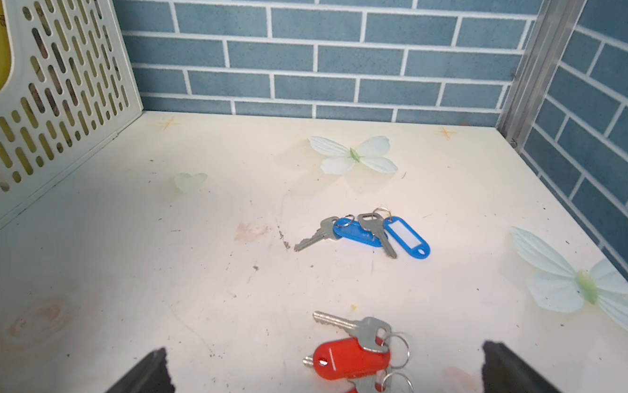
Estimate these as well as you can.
the surface at (x=316, y=348) range from camera	210mm
the surface at (x=366, y=182) camera distance	349mm
the surface at (x=11, y=337) → the surface at (x=316, y=348) length	195mm
